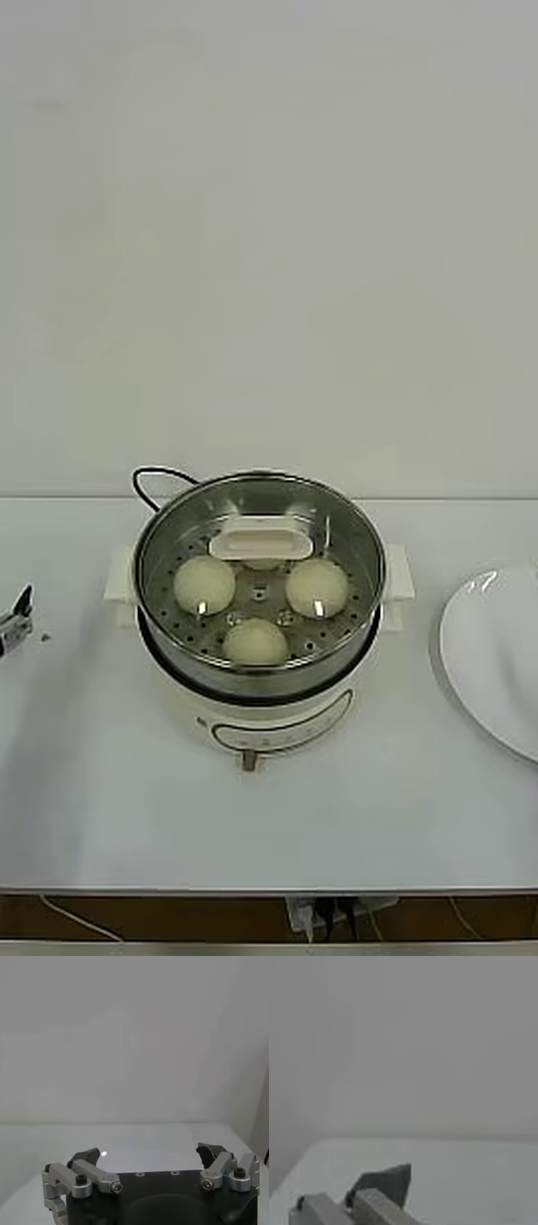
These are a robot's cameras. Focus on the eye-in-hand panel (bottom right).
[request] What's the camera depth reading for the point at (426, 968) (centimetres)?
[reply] 47.9
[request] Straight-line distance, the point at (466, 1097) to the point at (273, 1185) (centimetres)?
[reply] 21.5
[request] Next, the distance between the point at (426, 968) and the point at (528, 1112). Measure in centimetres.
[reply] 16.4
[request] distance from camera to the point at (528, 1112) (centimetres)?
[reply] 51.4
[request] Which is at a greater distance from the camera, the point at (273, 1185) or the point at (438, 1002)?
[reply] point at (273, 1185)
